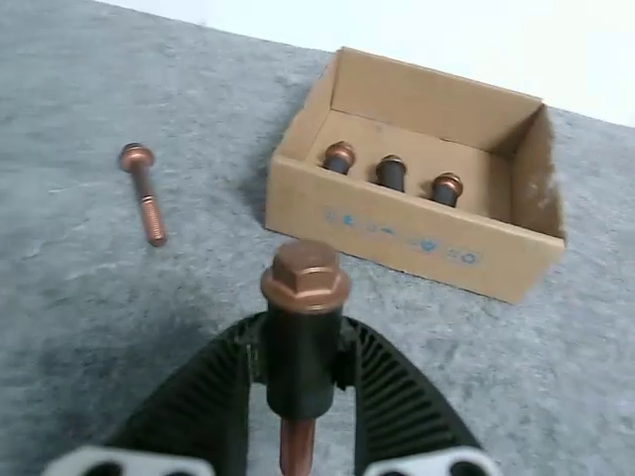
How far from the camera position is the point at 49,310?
0.20 meters

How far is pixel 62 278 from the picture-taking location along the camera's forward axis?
0.22m

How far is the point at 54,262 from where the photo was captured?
223 mm

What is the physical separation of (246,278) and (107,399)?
8.3 centimetres

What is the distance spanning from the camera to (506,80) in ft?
1.43

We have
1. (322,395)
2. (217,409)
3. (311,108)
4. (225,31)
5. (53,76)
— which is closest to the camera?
(217,409)

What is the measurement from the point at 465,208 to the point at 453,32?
204 mm

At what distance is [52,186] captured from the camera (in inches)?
10.16

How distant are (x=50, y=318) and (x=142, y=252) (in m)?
0.05

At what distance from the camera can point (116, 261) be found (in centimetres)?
23.0

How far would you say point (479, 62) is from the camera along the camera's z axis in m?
0.43

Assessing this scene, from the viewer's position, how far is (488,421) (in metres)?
0.20

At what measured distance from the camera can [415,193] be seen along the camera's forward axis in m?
0.31

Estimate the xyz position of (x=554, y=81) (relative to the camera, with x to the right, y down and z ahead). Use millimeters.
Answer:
(214, -149, 428)

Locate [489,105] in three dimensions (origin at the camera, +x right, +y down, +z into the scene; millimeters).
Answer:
(118, -98, 332)

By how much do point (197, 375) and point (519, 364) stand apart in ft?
0.60

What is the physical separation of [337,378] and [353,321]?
0.01m

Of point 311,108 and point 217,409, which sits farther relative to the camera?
point 311,108

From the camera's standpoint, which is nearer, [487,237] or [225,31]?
[487,237]

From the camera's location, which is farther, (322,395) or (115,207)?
(115,207)

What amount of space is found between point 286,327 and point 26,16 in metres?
0.46

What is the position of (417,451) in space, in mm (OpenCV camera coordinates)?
(15, 37, 79)

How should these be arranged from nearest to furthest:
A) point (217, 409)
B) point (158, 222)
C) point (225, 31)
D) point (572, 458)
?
point (217, 409)
point (572, 458)
point (158, 222)
point (225, 31)
